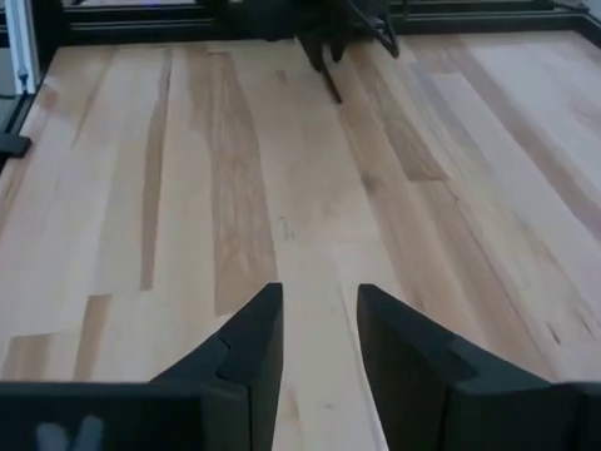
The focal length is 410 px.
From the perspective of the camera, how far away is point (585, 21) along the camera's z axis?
0.595 m

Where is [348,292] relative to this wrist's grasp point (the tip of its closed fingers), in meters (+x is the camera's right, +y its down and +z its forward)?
(0.029, 0.029, 0.182)

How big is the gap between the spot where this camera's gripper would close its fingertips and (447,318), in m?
0.203

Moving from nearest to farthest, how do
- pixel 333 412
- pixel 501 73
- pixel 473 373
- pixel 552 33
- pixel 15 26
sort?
pixel 473 373 → pixel 333 412 → pixel 15 26 → pixel 501 73 → pixel 552 33

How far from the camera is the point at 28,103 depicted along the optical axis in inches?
16.22

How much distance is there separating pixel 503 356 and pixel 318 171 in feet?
0.675

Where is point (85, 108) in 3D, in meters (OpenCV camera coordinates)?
(-0.224, -0.122, 0.412)

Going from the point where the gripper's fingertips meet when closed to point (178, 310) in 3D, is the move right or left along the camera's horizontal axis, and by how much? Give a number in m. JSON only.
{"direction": "left", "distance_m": 0.088}

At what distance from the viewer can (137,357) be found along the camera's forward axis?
9.78 inches

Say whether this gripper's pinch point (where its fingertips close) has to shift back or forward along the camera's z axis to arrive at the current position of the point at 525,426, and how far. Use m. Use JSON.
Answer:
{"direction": "back", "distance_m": 0.065}

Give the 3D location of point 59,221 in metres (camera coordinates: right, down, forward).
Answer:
(-0.192, -0.004, 0.314)

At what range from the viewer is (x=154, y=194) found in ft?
1.114

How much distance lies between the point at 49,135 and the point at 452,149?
0.393m

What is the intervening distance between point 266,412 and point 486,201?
1.111 ft

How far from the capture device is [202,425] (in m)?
0.036

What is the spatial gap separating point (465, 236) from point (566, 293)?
0.080 m

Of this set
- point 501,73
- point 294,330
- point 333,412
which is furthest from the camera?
point 501,73

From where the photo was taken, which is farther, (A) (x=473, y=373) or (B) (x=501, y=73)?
(B) (x=501, y=73)

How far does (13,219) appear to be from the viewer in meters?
0.311

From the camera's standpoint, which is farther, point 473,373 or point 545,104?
point 545,104

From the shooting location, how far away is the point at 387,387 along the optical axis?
0.274 feet

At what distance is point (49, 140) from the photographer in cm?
37.6

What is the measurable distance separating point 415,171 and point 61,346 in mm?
315

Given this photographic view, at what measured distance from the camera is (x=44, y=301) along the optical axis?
268 millimetres

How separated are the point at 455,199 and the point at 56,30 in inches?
19.62

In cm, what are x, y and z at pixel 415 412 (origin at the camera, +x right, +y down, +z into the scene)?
(2.0, 3.3, 7.1)
